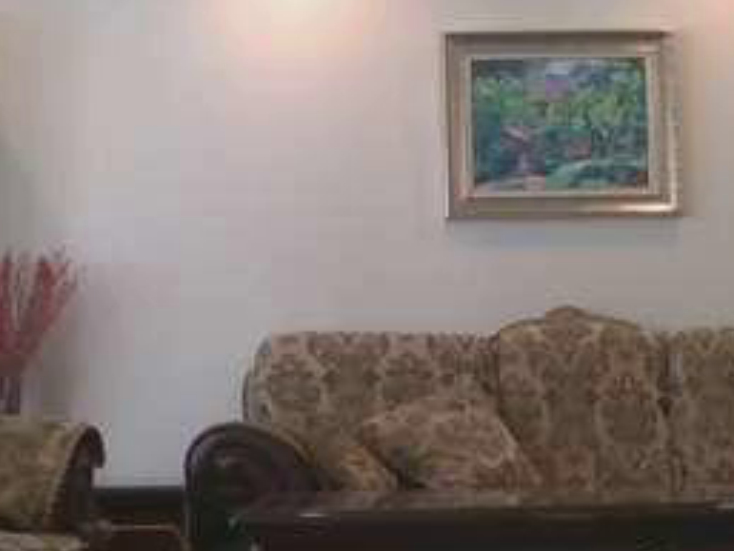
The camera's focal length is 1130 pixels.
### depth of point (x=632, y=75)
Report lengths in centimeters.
373.2

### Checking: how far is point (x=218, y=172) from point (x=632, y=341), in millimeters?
1405

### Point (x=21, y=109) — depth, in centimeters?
367.5

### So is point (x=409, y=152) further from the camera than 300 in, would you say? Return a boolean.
False

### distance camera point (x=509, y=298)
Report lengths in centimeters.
362.2

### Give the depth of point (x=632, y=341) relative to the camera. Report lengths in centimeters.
337.3

